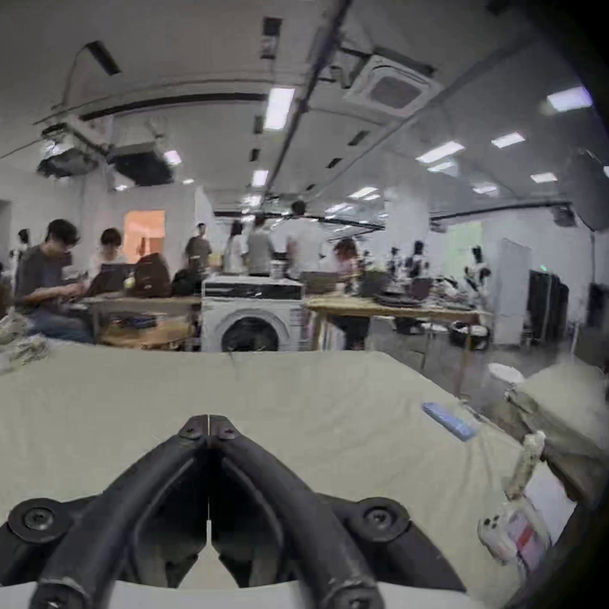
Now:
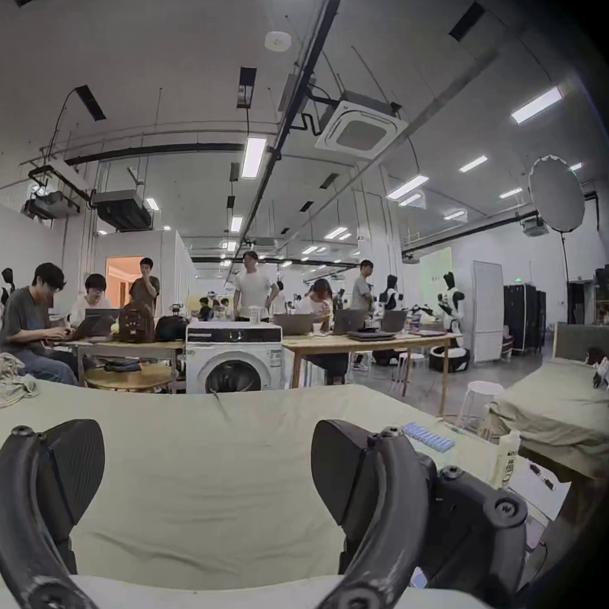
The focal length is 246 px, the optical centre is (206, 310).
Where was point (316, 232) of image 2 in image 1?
[343, 190]
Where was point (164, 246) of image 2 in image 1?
[185, 199]
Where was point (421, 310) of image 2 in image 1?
[446, 281]
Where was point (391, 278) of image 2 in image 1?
[418, 244]
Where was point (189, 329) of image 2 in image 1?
[206, 283]
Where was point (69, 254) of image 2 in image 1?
[86, 211]
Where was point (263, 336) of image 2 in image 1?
[283, 293]
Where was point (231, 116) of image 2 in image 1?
[255, 66]
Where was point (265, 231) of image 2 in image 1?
[290, 186]
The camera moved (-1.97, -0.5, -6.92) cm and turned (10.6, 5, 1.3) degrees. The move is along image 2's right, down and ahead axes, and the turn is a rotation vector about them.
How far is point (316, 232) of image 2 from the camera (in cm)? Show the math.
Match in image 1: (343, 190)
Lens distortion: too large to triangulate
Depth ≈ 831.5 cm
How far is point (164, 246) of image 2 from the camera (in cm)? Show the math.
Match in image 1: (185, 199)
Lens distortion: too large to triangulate
Depth ≈ 643.6 cm
